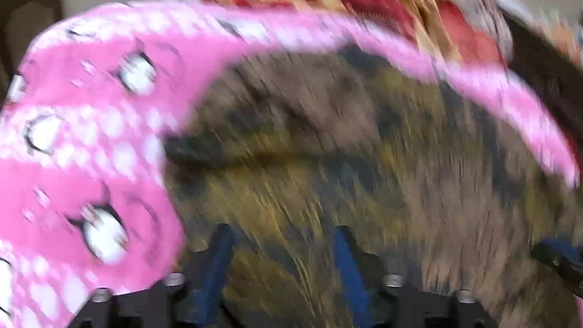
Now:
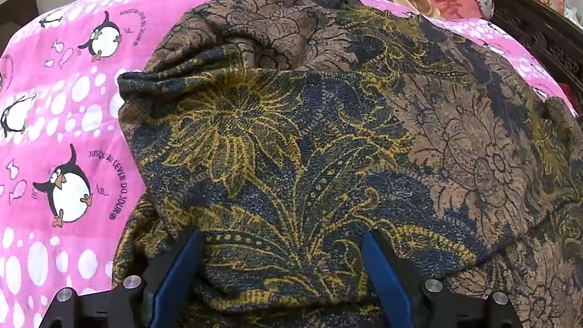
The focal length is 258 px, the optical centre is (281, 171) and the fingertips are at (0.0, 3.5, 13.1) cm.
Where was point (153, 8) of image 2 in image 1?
[190, 49]
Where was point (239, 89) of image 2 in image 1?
[272, 160]
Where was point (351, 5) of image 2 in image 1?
[380, 69]
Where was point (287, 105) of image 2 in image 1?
[311, 177]
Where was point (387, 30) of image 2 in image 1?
[410, 101]
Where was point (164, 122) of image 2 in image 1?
[201, 184]
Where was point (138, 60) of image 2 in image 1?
[174, 108]
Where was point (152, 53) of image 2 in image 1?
[190, 107]
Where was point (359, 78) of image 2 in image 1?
[378, 158]
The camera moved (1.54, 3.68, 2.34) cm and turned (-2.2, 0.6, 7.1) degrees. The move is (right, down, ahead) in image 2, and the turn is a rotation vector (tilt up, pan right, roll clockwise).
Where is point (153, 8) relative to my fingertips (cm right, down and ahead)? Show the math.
In image 1: (190, 49)
Lens distortion: too large to triangulate
Depth by eye ~ 17.0 cm
Right of the camera ~ -11.2 cm
Down from the camera ~ -14.2 cm
From the fingertips = (right, down, depth) - fingertips = (-11.2, -14.2, 17.0) - (0.0, 3.5, 13.1) = (-11.2, -17.7, 3.9) cm
Would the fingertips close on that exact spot? no
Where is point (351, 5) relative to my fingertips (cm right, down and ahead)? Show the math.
In image 1: (380, 69)
Lens distortion: too large to triangulate
Depth by eye ~ 20.0 cm
Right of the camera ~ 6.6 cm
Down from the camera ~ -15.7 cm
From the fingertips = (right, down, depth) - fingertips = (6.6, -15.7, 20.0) - (0.0, 3.5, 13.1) = (6.6, -19.2, 6.9) cm
Would the fingertips close on that exact spot? no
